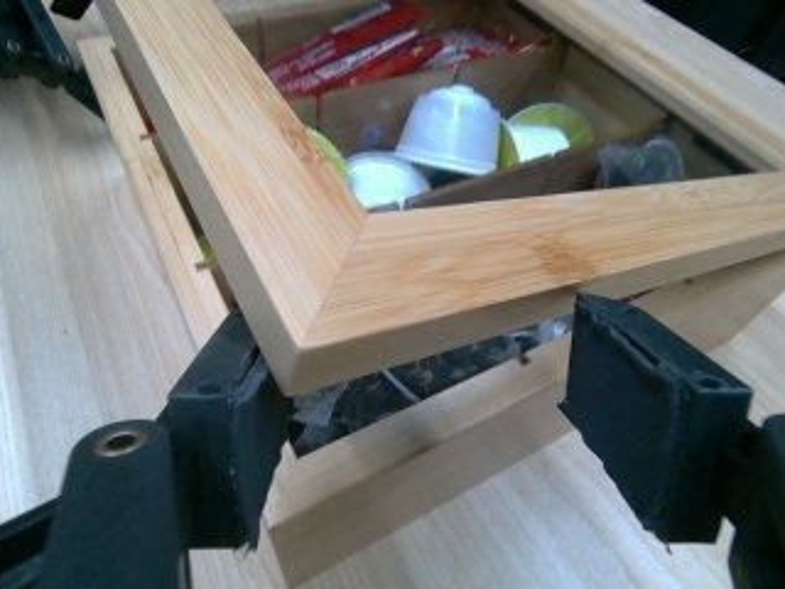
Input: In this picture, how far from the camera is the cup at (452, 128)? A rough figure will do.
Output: 22 cm
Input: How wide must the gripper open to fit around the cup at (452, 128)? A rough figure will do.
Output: 4 cm
